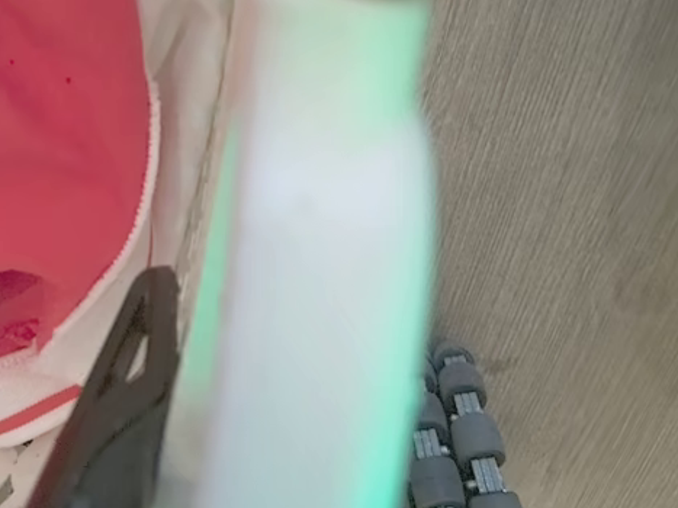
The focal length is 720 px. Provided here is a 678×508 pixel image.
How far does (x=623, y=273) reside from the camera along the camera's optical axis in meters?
0.437

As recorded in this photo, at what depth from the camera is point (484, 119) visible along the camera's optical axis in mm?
383

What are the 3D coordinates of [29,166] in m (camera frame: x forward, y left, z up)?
(0.165, 0.075, 0.021)

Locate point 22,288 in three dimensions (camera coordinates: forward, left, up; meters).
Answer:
(0.186, 0.085, -0.010)

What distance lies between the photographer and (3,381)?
18.8cm

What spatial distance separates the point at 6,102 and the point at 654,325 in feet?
1.306

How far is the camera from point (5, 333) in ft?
0.617

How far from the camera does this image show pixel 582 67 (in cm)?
37.2

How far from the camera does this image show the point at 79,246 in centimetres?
17.3

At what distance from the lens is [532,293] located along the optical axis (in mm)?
441

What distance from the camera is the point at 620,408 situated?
48.6cm

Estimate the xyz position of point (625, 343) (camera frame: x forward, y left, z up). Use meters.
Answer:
(0.462, -0.160, -0.049)

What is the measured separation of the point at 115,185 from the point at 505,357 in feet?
1.104

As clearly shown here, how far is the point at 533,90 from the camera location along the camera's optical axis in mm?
376
